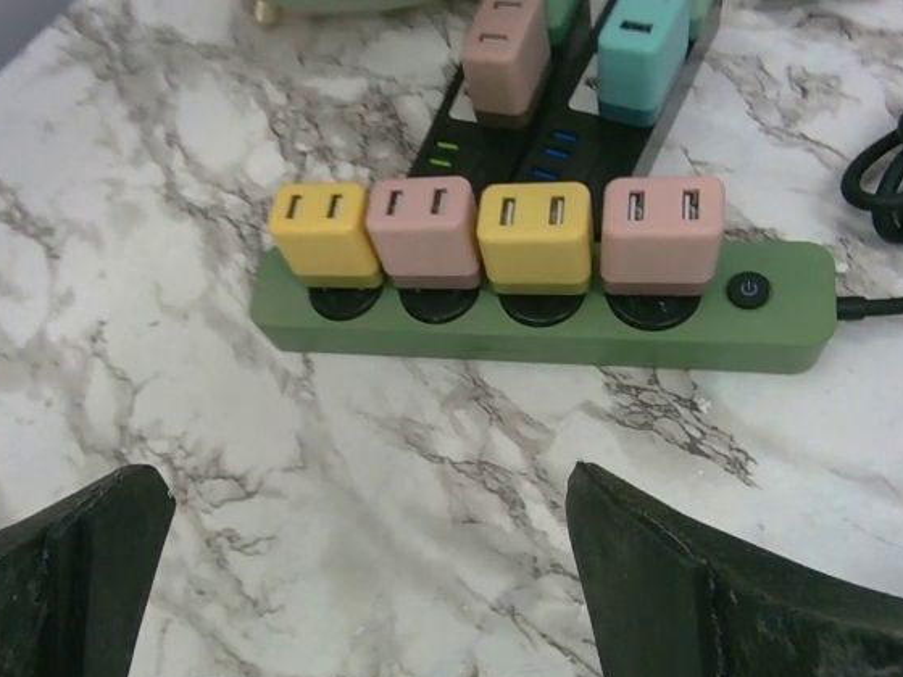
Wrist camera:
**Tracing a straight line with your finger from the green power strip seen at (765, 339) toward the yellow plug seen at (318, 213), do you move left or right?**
Left

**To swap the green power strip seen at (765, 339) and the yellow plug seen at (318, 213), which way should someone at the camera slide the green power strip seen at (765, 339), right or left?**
Left

